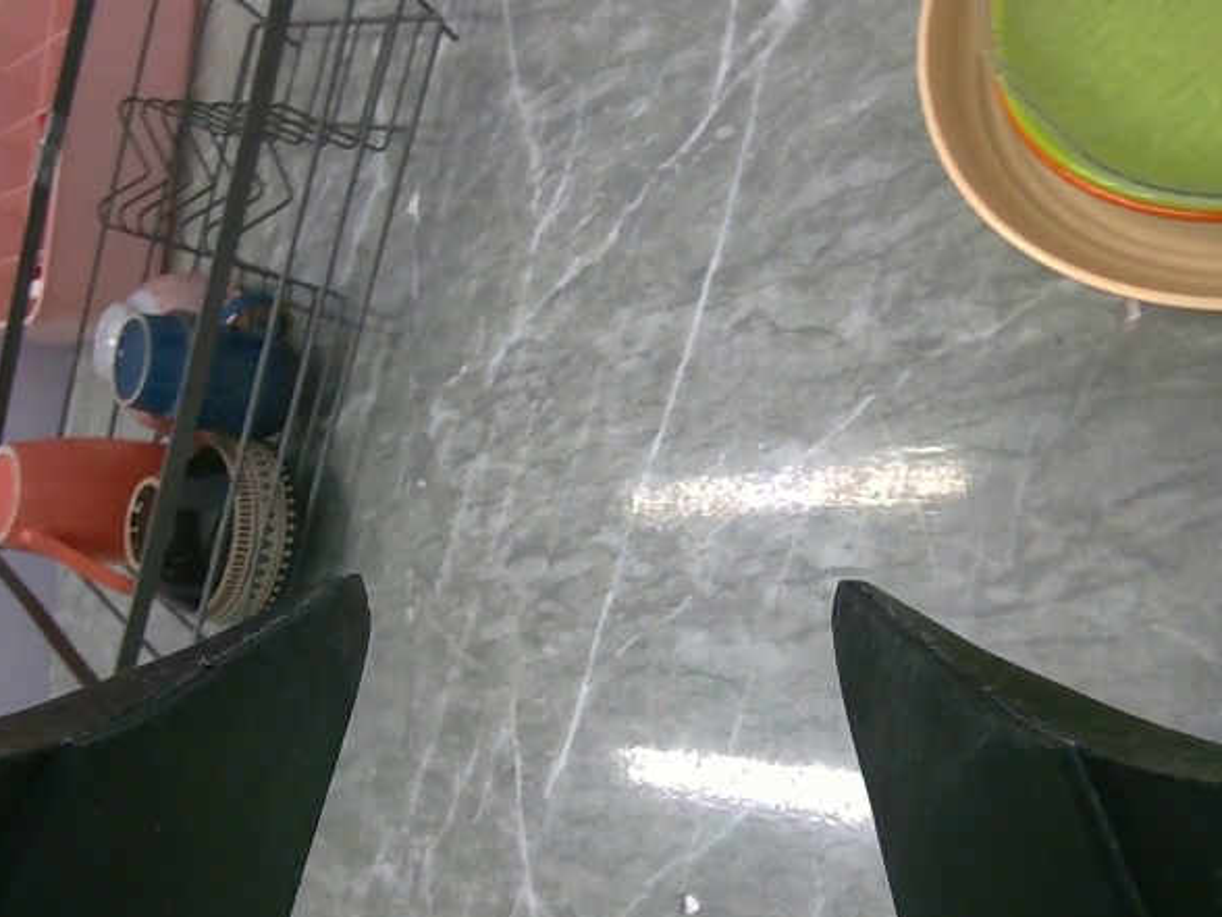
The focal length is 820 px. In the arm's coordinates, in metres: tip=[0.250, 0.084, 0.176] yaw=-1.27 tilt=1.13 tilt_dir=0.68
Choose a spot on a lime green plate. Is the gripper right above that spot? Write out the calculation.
Lime green plate: pixel (1141, 94)
Where the gripper would land: (912, 596)
Offset right in the picture ≈ 0.081 m
Offset up in the picture ≈ 0.135 m
Picture right, in the arm's axes = (cos(yaw), sin(yaw)) = (cos(-1.27), sin(-1.27)) = (0.296, -0.955)
Picture up, in the arm's axes = (-sin(yaw), cos(yaw)) = (0.955, 0.296)
Move = offset right × picture right + offset up × picture up = 0.081 × (0.296, -0.955) + 0.135 × (0.955, 0.296) = (0.153, -0.037) m
Goal = tip + move = (0.250, 0.084) + (0.153, -0.037) = (0.403, 0.047) m
Distance to move = √(0.153² + (-0.037)²) = 0.157 m
Lined up (within 0.02 m)? 0.157 ≥ 0.02, so no
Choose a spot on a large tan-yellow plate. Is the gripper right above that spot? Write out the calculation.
Large tan-yellow plate: pixel (1193, 265)
Where the gripper would land: (912, 596)
Offset right in the picture ≈ 0.088 m
Offset up in the picture ≈ 0.092 m
Picture right, in the arm's axes = (cos(yaw), sin(yaw)) = (cos(-1.27), sin(-1.27)) = (0.296, -0.955)
Picture up, in the arm's axes = (-sin(yaw), cos(yaw)) = (0.955, 0.296)
Move = offset right × picture right + offset up × picture up = 0.088 × (0.296, -0.955) + 0.092 × (0.955, 0.296) = (0.114, -0.057) m
Goal = tip + move = (0.250, 0.084) + (0.114, -0.057) = (0.364, 0.027) m
Distance to move = √(0.114² + (-0.057)²) = 0.127 m
Lined up (within 0.02 m)? 0.127 ≥ 0.02, so no
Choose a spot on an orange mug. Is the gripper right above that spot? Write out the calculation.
Orange mug: pixel (52, 498)
Where the gripper would land: (912, 596)
Offset right in the picture ≈ -0.444 m
Offset up in the picture ≈ 0.054 m
Picture right, in the arm's axes = (cos(yaw), sin(yaw)) = (cos(-1.27), sin(-1.27)) = (0.296, -0.955)
Picture up, in the arm's axes = (-sin(yaw), cos(yaw)) = (0.955, 0.296)
Move = offset right × picture right + offset up × picture up = -0.444 × (0.296, -0.955) + 0.054 × (0.955, 0.296) = (-0.080, 0.440) m
Goal = tip + move = (0.250, 0.084) + (-0.080, 0.440) = (0.170, 0.524) m
Distance to move = √((-0.080)² + 0.440²) = 0.447 m
Lined up (within 0.02 m)? 0.447 ≥ 0.02, so no
